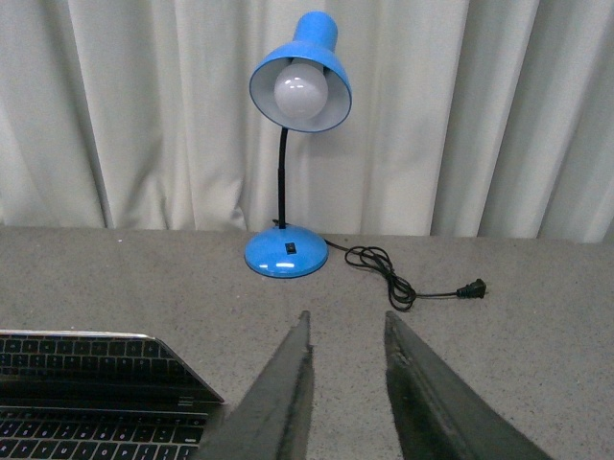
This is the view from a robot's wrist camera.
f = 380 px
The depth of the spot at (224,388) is 42.0 cm.
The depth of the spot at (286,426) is 6.3 cm.
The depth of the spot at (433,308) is 53.2 cm.
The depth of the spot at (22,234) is 70.7 cm.
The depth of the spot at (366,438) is 36.9 cm.
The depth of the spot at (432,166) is 64.0 cm.
